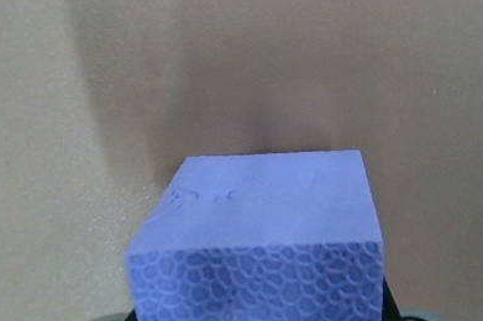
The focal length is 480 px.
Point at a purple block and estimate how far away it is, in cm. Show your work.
Location: (256, 259)
Edge pixels: (131, 283), (381, 274)
Size in pixels = sqrt((381 - 131)^2 + (283 - 274)^2) = 250 px
Real size ≈ 5.8 cm
Depth = focal length * real size / size in pixels = 480 * 5.8 / 250 = 11.1 cm
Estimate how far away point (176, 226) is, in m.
0.12
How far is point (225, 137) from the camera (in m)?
0.16
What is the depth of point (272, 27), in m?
0.15
